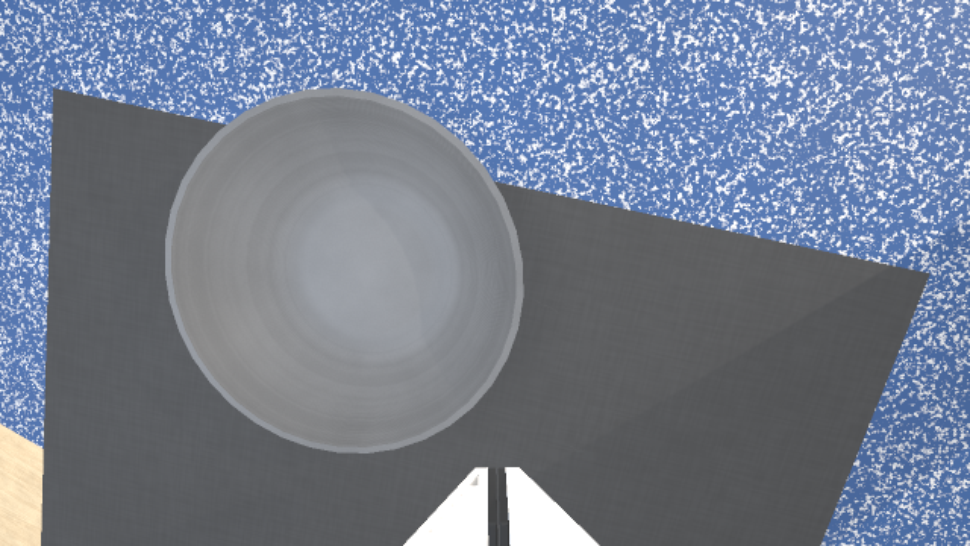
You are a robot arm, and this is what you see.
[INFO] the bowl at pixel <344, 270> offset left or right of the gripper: 8 cm left.
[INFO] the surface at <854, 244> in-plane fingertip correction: 17 cm right; 8 cm up.
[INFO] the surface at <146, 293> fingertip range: 22 cm.
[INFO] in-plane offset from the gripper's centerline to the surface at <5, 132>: 26 cm left; 14 cm up.
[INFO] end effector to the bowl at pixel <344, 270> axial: 8 cm.
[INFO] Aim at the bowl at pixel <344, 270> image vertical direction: Up.
